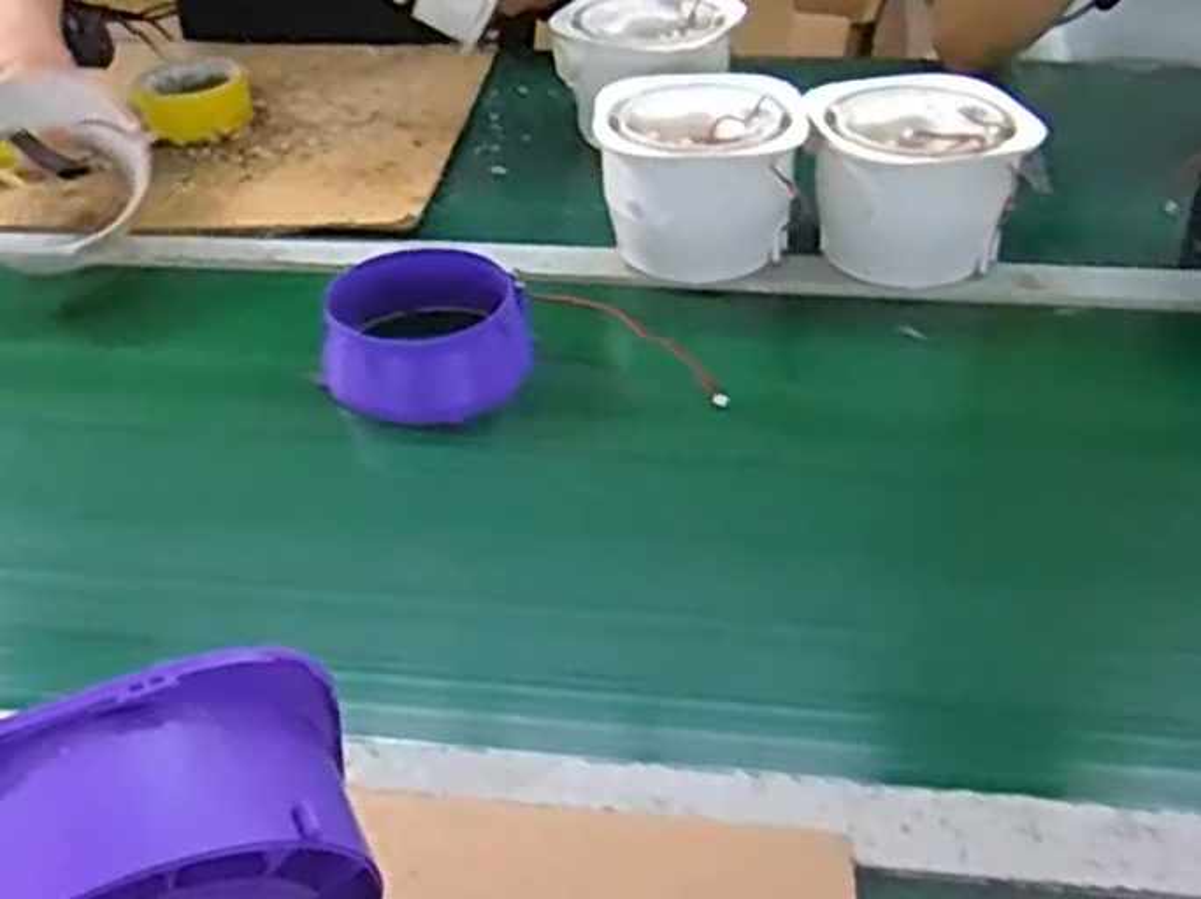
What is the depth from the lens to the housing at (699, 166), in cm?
80.2
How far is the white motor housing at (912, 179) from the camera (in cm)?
80.7
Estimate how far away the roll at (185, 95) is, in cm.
102.6
